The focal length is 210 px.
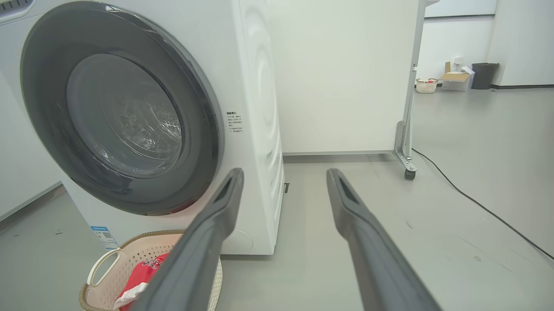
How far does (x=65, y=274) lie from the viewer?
28.84 inches

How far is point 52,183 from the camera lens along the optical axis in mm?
1040

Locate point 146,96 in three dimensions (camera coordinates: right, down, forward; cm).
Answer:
(-29.8, -17.8, 48.7)

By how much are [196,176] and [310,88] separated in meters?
0.74

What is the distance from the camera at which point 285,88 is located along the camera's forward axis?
1023mm

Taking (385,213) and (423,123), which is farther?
(423,123)

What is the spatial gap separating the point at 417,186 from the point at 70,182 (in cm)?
125.4

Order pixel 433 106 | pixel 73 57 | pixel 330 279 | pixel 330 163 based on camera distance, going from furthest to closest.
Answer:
1. pixel 433 106
2. pixel 330 163
3. pixel 330 279
4. pixel 73 57

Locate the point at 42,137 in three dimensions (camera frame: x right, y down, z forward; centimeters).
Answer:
(-57.3, -8.9, 50.0)

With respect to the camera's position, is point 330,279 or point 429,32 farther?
point 429,32

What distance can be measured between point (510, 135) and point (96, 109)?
1960 millimetres

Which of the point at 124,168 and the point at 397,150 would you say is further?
the point at 397,150

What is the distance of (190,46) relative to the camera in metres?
0.41

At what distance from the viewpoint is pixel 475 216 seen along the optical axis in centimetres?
71.6

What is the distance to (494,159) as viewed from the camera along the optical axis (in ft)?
3.30

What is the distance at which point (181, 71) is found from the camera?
1.296ft

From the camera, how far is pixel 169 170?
545 millimetres

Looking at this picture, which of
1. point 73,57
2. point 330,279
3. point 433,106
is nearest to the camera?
point 73,57

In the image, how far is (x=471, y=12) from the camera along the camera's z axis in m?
2.37

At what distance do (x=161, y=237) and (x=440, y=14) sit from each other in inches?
145.39

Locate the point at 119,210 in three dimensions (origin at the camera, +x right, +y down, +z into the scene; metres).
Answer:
(-0.476, 0.112, 0.640)

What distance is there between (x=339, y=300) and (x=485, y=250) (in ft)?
1.51

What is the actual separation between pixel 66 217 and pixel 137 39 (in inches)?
47.08
